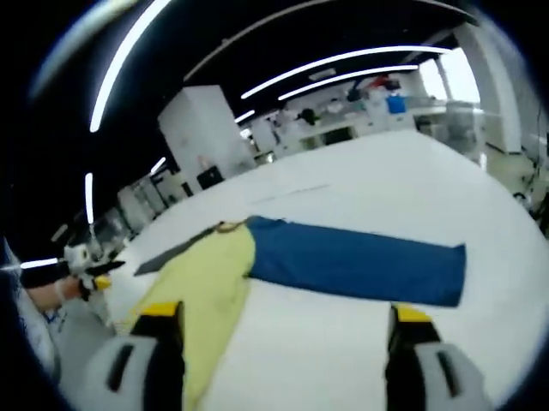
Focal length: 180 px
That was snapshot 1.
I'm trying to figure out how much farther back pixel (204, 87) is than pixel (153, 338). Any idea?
Approx. 235.6 centimetres.
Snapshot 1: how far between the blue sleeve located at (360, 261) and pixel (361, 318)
Approx. 8.1 centimetres.
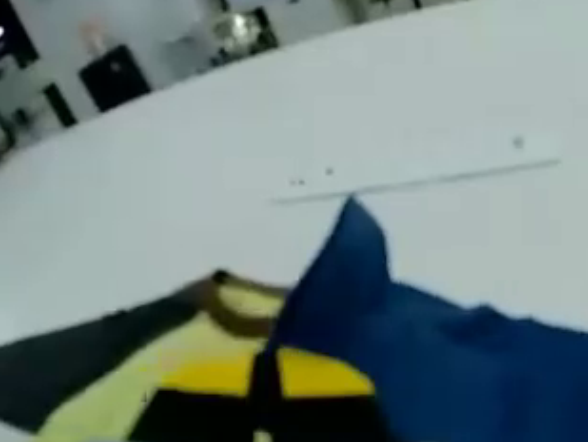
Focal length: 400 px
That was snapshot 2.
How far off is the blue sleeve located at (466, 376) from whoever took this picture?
Approx. 20.7 centimetres.
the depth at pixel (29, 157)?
Approx. 127.9 centimetres.
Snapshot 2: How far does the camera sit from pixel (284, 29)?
Approx. 213.7 centimetres.
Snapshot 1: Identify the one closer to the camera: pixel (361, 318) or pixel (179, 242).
Pixel (361, 318).
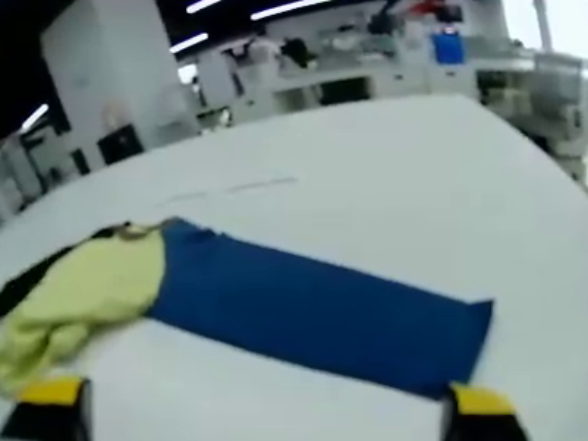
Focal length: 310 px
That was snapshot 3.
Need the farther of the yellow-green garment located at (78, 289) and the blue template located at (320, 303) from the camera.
The yellow-green garment.
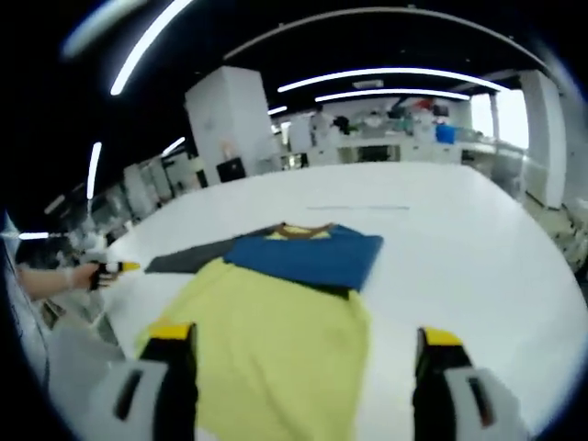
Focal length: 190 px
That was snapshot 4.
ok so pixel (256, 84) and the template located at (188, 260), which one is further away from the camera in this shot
Pixel (256, 84).
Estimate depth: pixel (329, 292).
Approx. 26.6 centimetres.
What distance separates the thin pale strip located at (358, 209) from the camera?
Approx. 49.2 centimetres.
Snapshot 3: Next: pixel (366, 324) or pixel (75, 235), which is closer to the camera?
Pixel (366, 324).
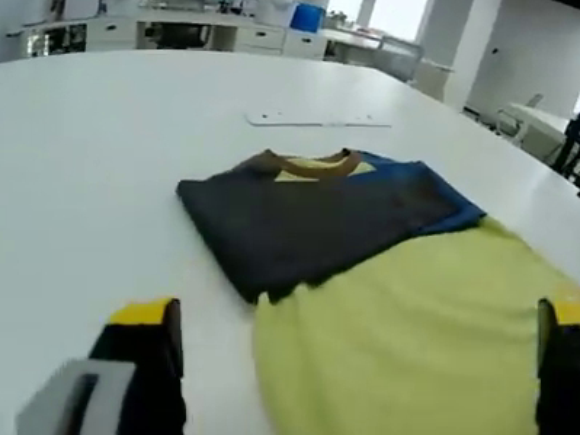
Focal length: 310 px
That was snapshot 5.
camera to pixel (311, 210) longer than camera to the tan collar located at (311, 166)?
No.
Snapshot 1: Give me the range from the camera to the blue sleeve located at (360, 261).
Approx. 21.6 centimetres.
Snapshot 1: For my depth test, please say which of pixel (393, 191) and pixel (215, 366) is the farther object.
Pixel (393, 191).
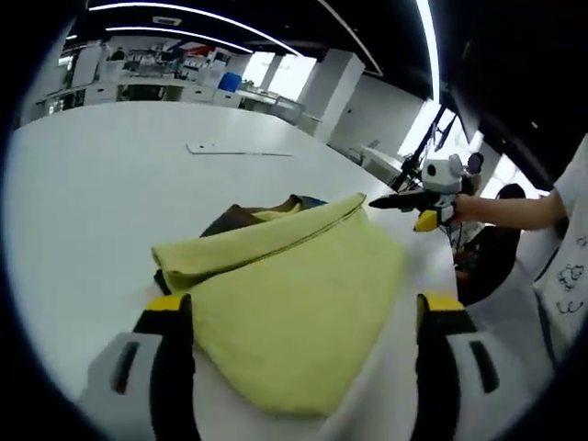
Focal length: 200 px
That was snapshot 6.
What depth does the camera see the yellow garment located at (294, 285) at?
Approx. 18.2 centimetres.
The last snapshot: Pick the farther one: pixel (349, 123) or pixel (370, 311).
Pixel (349, 123).
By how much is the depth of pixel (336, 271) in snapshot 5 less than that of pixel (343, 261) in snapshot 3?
5.0 centimetres.
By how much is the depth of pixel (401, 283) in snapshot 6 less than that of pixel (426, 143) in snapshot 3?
25.8 centimetres.
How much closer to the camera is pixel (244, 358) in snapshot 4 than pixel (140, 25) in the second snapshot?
212.9 centimetres.
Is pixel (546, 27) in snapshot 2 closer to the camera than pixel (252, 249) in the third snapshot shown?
No.
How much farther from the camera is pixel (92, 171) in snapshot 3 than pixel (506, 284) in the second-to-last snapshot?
251.1 centimetres.
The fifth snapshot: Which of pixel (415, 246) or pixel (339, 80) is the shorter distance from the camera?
Pixel (415, 246).
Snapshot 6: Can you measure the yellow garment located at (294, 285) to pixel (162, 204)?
Approx. 18.2 centimetres.
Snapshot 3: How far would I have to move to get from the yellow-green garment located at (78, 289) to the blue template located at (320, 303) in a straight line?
Approx. 32.8 centimetres.
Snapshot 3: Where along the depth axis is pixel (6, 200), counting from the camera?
Approx. 367.7 centimetres.
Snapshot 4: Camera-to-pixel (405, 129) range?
Approx. 458.5 centimetres.
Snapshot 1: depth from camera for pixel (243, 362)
Approx. 15.3 centimetres.
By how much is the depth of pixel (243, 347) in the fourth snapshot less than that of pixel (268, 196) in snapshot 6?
9.8 centimetres.
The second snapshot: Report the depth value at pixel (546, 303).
Approx. 22.1 centimetres.
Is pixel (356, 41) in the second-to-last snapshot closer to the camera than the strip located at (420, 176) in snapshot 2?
No.
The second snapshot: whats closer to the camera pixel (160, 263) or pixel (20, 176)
Pixel (160, 263).
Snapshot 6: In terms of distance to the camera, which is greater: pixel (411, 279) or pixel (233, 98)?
Pixel (233, 98).
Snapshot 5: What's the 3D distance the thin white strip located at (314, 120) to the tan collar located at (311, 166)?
Approx. 19.0 centimetres.
